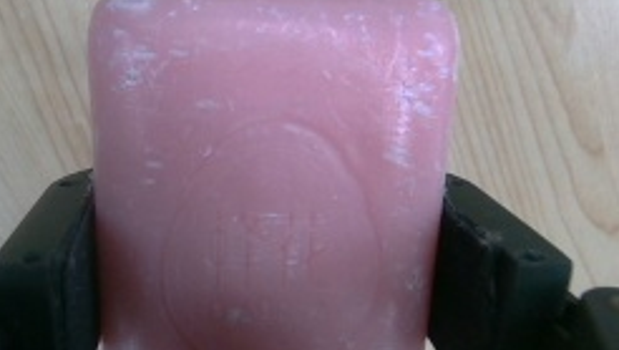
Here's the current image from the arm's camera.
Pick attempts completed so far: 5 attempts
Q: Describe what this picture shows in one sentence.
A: A pink, scuffed bar of soap with an oval stamped on its face sits between two black gripper fingers above a light wood-grain surface.
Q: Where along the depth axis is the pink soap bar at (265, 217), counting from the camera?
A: approximately 6.8 cm
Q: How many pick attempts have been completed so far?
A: 5 attempts
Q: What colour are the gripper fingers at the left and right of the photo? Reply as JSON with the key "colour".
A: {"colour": "black"}
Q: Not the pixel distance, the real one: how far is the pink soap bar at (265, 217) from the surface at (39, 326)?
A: approximately 3.0 cm
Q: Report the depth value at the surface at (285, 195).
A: approximately 6.8 cm
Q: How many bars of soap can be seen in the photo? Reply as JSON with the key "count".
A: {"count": 1}
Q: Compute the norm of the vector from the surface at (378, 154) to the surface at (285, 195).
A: approximately 1.2 cm
